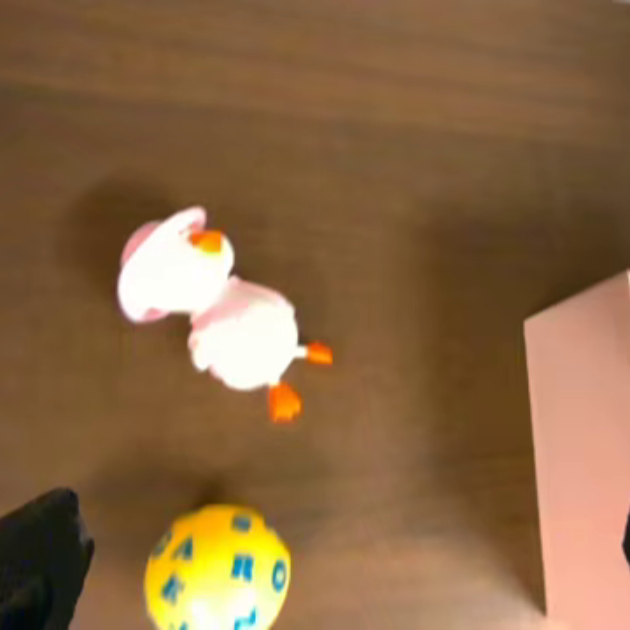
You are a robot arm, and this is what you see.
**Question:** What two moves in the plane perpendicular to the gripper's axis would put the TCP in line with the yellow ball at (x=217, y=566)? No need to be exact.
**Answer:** Left: 6 centimetres, down: 14 centimetres.

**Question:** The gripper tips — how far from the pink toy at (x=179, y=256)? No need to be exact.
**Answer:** 22 centimetres.

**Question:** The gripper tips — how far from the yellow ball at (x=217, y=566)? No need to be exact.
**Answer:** 18 centimetres.

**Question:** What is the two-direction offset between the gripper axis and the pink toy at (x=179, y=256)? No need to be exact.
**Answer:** Left: 9 centimetres, down: 3 centimetres.

